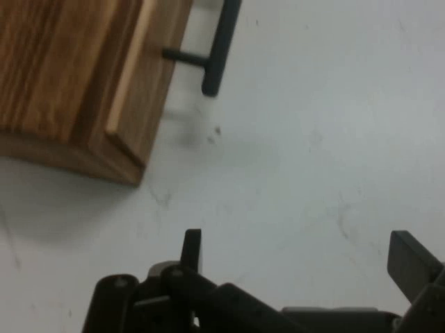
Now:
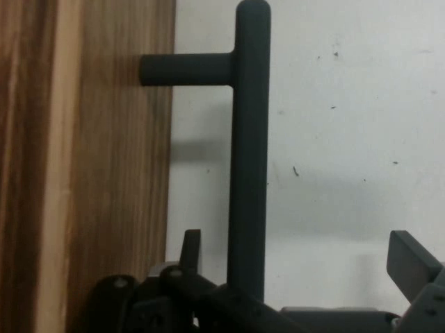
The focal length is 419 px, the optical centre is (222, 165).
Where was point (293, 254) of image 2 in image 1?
[243, 66]
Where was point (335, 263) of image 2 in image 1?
[263, 73]
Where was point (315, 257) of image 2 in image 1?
[254, 69]
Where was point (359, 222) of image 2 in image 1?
[280, 55]
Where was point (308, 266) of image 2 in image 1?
[249, 72]
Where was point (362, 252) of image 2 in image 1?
[278, 69]
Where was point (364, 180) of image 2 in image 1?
[287, 36]
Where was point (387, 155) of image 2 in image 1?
[301, 27]
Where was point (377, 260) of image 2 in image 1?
[285, 74]
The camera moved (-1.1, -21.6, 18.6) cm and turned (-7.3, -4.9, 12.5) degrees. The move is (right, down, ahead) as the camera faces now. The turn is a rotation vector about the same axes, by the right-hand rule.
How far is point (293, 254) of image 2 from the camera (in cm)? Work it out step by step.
Same point in image 1: (243, 66)
Lens distortion: small
Without the rotation = (243, 66) rotated by (7.3, 4.9, -12.5) degrees = (251, 1)
Shift in y = 1 - 254 = -253 px
Pixels from centre = 1 - 165 = -164 px
Depth = (focal length × move down - pixels from centre × move ahead) / shift = (419 × (-21.6) - (-164) × 18.6) / (-253) = (-9050.4 - (-3050.4)) / (-253) = -6000 / (-253) = 23.7 cm
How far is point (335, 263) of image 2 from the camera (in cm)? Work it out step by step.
Same point in image 1: (263, 73)
Lens distortion: small
Without the rotation = (263, 73) rotated by (7.3, 4.9, -12.5) degrees = (274, 3)
Shift in y = 3 - 263 = -260 px
Pixels from centre = 3 - 165 = -162 px
Depth = (focal length × move down - pixels from centre × move ahead) / shift = (419 × (-21.6) - (-162) × 18.6) / (-260) = (-9050.4 - (-3013.2)) / (-260) = -6037.2 / (-260) = 23.2 cm
